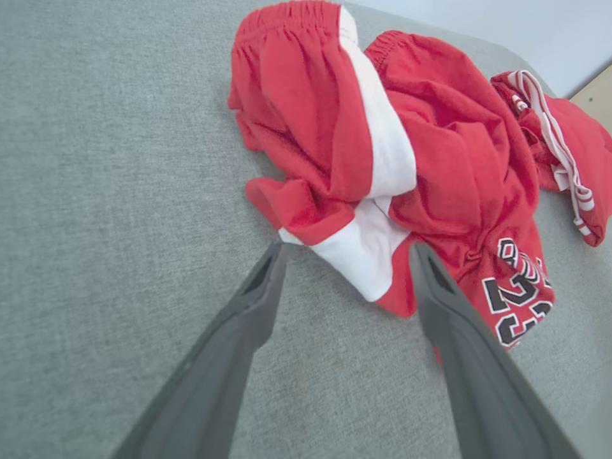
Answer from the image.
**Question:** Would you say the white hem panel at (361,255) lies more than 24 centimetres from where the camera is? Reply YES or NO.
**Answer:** NO

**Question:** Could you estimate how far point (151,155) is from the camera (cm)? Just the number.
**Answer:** 15.6

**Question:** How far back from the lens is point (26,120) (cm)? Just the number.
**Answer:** 14.6

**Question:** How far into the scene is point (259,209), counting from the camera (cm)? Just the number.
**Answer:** 16.0

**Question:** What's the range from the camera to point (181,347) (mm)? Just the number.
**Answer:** 127

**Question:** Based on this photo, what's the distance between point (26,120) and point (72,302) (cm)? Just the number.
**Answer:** 8.8

